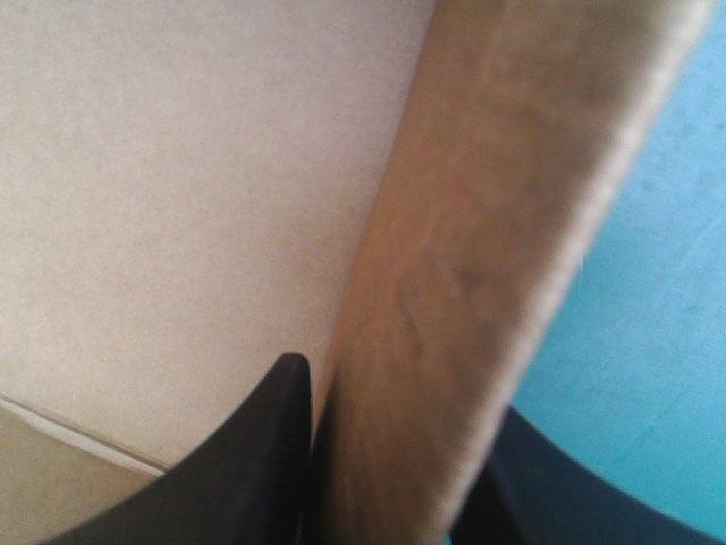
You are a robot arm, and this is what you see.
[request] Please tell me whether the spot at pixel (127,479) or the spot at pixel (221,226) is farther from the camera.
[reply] the spot at pixel (127,479)
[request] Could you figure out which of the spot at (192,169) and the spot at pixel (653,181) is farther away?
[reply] the spot at (192,169)
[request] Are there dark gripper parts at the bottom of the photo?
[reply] Yes, dark gripper parts can be seen at the bottom.
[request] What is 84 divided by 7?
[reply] It is 12.
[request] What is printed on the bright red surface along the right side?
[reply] That surface is blue, not red.
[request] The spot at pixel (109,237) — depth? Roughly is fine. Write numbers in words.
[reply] seventeen centimetres
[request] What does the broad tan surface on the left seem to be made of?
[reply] It seems to be made of cardboard.
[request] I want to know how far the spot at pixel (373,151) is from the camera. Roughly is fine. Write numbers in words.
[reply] fifteen centimetres
